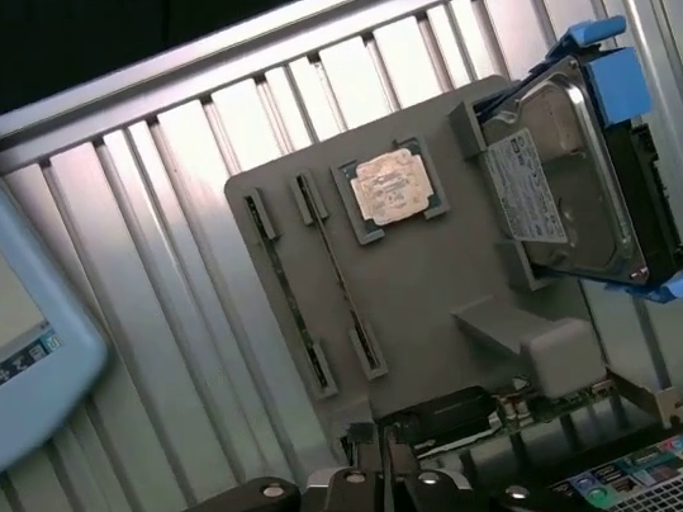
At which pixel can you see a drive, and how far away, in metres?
(563, 176), 0.232 metres

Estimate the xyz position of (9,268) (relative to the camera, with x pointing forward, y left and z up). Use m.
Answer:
(0.315, 0.210, -0.008)

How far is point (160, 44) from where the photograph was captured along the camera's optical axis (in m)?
1.120

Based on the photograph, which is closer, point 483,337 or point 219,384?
point 483,337

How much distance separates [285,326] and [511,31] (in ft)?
0.848

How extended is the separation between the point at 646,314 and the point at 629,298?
0.019m

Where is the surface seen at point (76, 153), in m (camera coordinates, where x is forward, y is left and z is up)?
(0.345, 0.182, 0.070)

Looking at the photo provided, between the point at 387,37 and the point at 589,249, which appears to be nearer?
the point at 589,249

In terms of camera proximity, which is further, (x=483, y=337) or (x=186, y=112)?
(x=186, y=112)

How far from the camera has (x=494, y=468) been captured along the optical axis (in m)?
0.363

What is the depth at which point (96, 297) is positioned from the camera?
348mm

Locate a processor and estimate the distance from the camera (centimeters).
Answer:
(388, 186), 33.0 centimeters

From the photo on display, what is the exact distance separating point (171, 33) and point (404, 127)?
97.0cm

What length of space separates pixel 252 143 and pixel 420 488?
0.288 metres

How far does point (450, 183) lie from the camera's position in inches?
13.55

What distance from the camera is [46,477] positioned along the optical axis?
354 mm

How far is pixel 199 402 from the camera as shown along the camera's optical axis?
353 mm

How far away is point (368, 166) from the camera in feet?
1.079

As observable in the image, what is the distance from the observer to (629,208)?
0.200 meters
